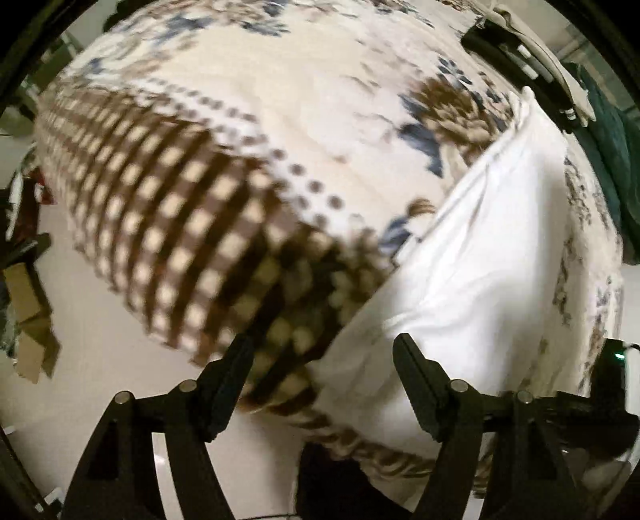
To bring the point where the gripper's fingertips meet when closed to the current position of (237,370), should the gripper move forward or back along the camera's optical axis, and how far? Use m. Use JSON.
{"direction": "back", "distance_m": 0.043}

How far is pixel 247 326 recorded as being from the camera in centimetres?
16.1

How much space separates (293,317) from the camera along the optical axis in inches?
6.40

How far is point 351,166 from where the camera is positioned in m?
0.18

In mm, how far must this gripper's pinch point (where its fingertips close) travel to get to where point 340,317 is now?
40

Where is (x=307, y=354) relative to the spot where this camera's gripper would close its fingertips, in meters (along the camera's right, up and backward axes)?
(-0.009, -0.024, -0.032)

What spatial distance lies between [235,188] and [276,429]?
0.64 m

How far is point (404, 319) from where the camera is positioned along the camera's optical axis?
171 millimetres

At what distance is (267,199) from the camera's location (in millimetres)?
156

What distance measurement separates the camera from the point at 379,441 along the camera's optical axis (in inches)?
6.34

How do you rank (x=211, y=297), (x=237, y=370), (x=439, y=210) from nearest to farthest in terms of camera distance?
(x=237, y=370), (x=211, y=297), (x=439, y=210)

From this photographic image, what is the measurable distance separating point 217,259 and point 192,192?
0.06 meters

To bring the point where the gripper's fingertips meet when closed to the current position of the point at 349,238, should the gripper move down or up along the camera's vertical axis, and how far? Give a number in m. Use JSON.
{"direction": "up", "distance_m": 0.057}

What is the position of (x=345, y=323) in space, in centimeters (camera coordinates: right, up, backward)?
(1.7, -3.8, -16.8)

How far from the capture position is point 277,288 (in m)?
0.16

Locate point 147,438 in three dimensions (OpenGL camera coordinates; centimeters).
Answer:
(-6.2, -6.0, -5.5)

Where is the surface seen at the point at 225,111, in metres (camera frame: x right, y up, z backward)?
(-0.081, 0.135, -0.165)

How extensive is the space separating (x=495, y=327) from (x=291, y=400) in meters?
0.20

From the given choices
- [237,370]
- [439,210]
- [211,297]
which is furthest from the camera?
[439,210]

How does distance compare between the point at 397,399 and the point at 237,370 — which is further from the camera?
the point at 397,399

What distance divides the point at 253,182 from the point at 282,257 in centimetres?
5.6

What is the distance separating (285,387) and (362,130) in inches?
8.62

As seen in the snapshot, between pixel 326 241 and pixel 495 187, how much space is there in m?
0.20

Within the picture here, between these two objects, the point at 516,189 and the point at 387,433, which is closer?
the point at 387,433

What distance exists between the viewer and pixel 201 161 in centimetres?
15.9

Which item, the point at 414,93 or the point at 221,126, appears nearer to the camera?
the point at 221,126

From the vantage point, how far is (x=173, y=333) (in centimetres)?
17.2
